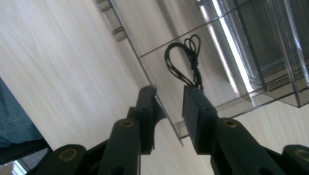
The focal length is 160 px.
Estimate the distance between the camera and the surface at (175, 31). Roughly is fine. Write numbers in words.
Twenty centimetres.
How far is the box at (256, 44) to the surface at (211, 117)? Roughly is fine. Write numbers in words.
Eighteen centimetres.
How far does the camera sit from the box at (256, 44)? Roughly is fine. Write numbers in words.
Twenty centimetres.
